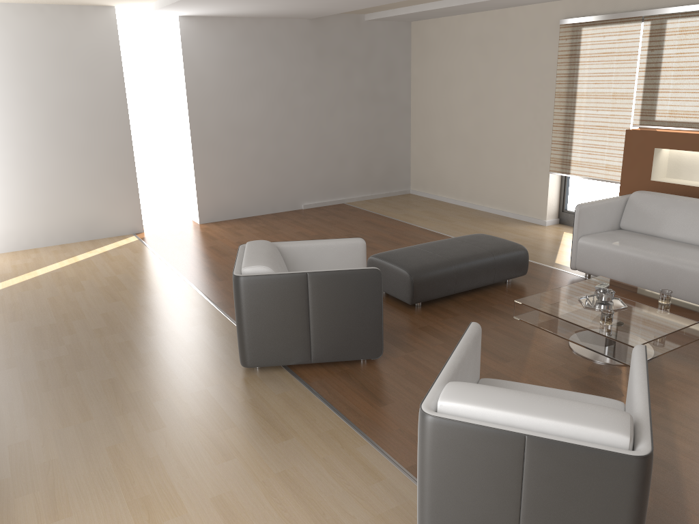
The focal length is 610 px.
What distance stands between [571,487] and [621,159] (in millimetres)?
5114

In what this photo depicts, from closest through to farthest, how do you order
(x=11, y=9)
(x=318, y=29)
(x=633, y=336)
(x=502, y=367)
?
(x=633, y=336) < (x=502, y=367) < (x=11, y=9) < (x=318, y=29)

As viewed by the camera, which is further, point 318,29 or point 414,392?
point 318,29

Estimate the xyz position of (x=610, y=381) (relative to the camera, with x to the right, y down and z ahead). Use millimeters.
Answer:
(1564, 713, 3625)

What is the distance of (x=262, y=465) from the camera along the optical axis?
2920 mm

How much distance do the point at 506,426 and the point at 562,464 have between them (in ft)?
0.69

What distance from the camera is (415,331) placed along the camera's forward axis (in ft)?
14.4

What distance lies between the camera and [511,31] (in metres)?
7.22

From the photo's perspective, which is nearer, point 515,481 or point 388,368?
point 515,481

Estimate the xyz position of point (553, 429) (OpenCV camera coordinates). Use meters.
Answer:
(0.67, 0.55, 1.98)

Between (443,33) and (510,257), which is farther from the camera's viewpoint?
(443,33)

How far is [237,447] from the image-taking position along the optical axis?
3.07 metres

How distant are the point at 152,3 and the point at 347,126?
10.2 ft

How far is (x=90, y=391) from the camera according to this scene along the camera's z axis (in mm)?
3668

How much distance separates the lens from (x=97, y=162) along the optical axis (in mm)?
7017

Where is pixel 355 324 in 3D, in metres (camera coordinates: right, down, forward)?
(0.04, 0.39, 3.78)

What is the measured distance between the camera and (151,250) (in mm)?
6686

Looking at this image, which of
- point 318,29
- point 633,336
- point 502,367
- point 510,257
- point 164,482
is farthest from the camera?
point 318,29

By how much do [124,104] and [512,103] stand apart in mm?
4616

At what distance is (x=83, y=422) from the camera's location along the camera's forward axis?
3.33 metres

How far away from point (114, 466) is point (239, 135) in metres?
5.56

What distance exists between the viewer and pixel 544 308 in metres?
3.95

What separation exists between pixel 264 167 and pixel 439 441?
21.2 ft
